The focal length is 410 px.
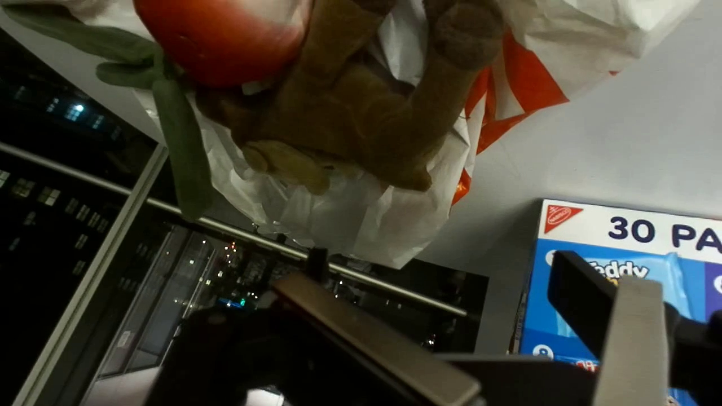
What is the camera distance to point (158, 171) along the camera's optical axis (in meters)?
1.767

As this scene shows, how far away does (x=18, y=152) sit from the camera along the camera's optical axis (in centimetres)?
167.0

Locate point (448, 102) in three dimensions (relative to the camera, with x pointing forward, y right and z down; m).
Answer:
(0.176, 0.036, -0.044)

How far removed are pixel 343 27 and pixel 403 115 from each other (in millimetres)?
48

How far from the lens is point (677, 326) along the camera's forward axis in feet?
0.364

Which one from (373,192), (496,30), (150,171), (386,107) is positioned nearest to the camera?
(496,30)

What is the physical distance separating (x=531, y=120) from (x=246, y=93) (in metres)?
0.194

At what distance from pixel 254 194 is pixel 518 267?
0.387 metres

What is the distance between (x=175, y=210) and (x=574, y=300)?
181.5 centimetres

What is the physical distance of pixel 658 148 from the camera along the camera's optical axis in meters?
0.279

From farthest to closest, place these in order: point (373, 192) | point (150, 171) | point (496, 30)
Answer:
1. point (150, 171)
2. point (373, 192)
3. point (496, 30)

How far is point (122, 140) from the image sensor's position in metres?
2.771

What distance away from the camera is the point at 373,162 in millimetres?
230

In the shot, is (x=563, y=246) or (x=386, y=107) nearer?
(x=386, y=107)

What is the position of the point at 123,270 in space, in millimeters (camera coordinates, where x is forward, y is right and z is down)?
(1648, -951, 259)

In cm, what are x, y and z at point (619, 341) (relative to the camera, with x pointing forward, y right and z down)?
(9.1, 5.6, 3.0)

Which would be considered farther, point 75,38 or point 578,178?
point 578,178

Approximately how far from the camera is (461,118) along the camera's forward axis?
9.24 inches

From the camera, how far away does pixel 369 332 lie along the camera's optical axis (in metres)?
0.091

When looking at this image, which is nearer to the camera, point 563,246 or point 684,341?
point 684,341

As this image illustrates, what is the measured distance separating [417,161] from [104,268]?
1.677 m

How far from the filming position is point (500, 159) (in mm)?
351

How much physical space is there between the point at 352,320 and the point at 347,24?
0.141m
